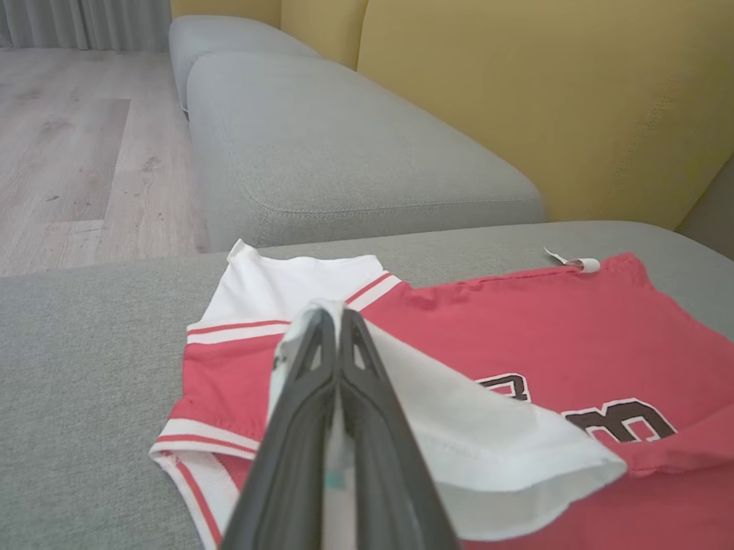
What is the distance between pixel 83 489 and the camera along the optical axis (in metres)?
0.15

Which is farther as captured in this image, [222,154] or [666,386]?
[222,154]

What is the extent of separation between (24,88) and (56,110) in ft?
1.49

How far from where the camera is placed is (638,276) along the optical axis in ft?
1.25

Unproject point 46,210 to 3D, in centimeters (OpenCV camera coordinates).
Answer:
(-88.6, -18.2, 95.3)

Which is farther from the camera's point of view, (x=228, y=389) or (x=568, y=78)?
(x=568, y=78)

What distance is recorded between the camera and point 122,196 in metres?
1.07

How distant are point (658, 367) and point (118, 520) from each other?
1.150 ft

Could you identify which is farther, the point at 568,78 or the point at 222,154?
the point at 568,78

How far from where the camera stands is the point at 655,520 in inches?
6.81

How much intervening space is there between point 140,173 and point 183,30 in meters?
0.91

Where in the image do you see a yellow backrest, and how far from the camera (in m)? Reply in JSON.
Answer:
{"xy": [572, 100], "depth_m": 0.691}

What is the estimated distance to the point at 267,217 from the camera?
493 millimetres

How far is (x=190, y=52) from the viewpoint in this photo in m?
1.35

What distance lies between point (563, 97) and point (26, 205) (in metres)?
1.34

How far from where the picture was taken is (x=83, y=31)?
2574 mm

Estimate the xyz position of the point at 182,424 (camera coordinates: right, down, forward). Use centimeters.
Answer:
(-9.4, 7.6, 18.0)

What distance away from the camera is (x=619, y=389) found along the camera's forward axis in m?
0.26
